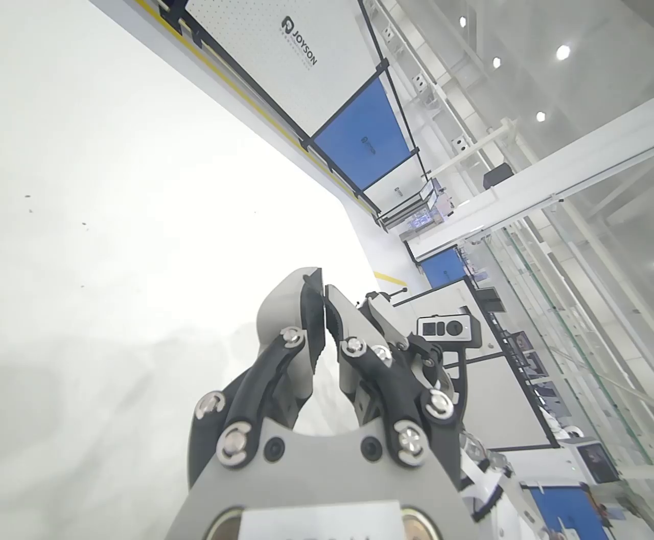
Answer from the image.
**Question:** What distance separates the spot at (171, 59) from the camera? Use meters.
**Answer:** 1.204 m

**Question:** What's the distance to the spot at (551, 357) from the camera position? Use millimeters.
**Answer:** 4172 mm

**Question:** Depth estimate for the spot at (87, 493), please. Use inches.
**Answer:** 4.5 in

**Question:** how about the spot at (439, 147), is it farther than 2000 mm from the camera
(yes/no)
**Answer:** yes

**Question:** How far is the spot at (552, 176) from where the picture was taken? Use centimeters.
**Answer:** 316.0 cm

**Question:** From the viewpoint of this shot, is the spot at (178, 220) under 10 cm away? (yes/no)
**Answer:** no

